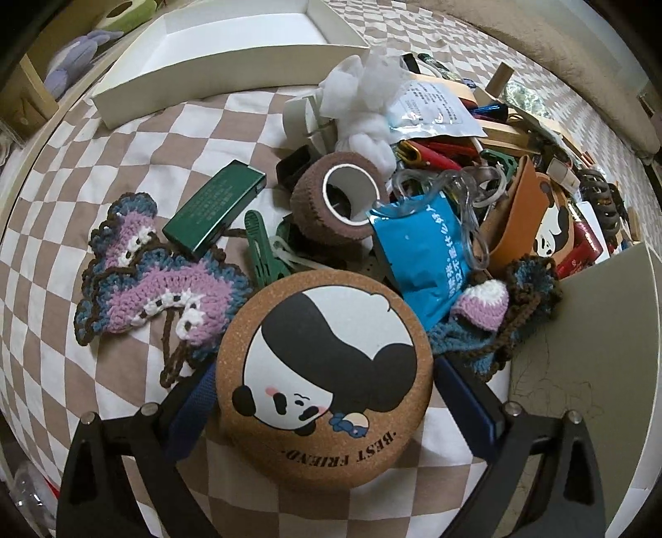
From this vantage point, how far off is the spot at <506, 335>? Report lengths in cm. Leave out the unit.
10.5

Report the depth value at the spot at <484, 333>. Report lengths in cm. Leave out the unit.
11.5

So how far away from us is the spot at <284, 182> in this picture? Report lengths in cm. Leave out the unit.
13.2

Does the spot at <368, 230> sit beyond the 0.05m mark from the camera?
Yes

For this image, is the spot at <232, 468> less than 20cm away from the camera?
Yes

